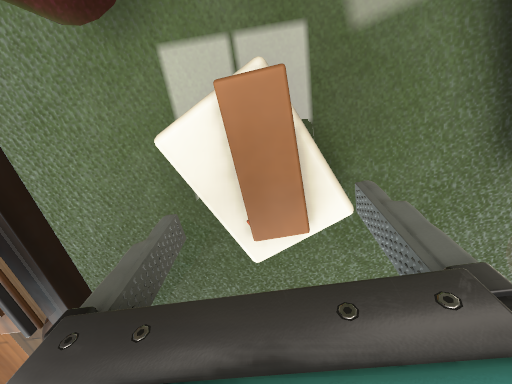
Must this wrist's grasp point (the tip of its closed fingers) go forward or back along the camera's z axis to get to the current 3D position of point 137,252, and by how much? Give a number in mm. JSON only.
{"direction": "back", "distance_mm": 32}

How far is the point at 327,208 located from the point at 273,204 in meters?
0.06

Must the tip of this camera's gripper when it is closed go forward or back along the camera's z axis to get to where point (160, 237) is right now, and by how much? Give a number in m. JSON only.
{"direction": "back", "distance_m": 0.020}

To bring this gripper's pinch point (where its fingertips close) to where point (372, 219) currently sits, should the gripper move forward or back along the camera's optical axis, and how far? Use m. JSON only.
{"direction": "back", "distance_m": 0.032}

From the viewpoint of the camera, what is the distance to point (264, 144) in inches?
8.39

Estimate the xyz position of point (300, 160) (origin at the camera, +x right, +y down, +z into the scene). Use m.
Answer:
(0.043, -0.030, 0.230)

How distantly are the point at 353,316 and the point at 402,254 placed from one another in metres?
0.05

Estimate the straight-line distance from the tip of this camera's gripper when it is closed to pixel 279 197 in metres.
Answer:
0.08

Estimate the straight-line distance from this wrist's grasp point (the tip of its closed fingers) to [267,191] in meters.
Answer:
0.08

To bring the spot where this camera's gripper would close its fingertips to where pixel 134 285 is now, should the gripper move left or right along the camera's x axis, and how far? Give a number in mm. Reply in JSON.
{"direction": "left", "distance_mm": 58}

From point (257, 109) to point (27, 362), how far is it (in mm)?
190

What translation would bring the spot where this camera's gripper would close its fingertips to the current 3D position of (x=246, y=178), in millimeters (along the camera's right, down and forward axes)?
(-14, -26, 74)

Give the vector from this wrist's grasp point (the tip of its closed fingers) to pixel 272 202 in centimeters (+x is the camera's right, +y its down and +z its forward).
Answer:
(1.1, -0.3, 8.3)

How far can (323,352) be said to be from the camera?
0.05 m

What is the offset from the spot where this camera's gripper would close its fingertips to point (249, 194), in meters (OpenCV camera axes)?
(-0.012, -0.010, 0.080)

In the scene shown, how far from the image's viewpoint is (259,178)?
22.6 cm

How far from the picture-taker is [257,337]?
5.3 centimetres

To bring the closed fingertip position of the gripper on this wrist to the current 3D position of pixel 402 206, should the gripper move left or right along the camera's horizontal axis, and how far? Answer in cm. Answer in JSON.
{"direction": "right", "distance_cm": 6.0}

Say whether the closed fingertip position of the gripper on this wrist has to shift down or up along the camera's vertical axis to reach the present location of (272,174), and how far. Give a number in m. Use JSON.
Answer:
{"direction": "up", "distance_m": 0.029}

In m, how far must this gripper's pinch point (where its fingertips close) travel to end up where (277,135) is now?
0.09
